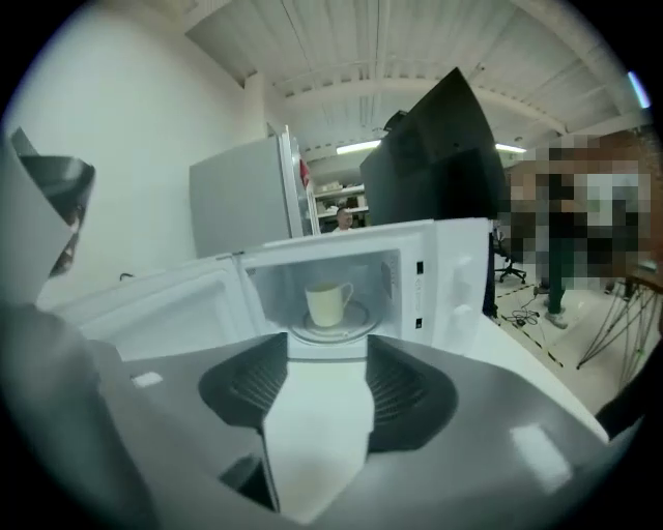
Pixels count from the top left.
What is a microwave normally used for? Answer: It is normally used for heating food and drinks.
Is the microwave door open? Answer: Yes, the microwave door is open.
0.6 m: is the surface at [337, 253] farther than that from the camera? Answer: No.
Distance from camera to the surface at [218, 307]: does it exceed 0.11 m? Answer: Yes.
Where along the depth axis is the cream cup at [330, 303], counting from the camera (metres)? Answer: In this image, the depth of the cream cup at [330, 303] is roughly 0.345 m.
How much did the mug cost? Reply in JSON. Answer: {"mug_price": null, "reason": "The price can't be told from the photo."}
